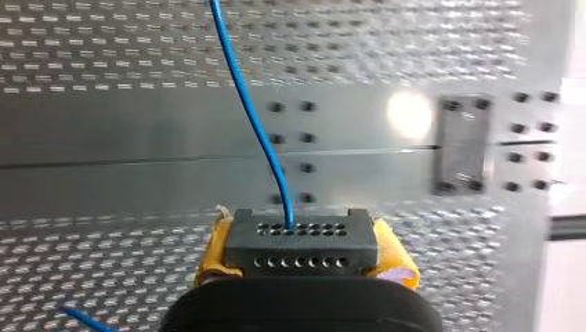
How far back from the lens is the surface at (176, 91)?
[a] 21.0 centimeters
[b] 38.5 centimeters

[b]

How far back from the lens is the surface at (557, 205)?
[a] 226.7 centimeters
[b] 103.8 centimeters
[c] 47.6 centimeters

[c]

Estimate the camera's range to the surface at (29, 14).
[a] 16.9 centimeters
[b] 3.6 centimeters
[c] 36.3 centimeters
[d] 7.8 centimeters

[c]

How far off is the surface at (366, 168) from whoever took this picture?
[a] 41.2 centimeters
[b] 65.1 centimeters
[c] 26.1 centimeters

[a]

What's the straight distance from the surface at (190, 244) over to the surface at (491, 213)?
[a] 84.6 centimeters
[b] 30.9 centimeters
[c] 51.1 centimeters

[b]

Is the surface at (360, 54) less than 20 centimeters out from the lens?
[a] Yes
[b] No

[b]

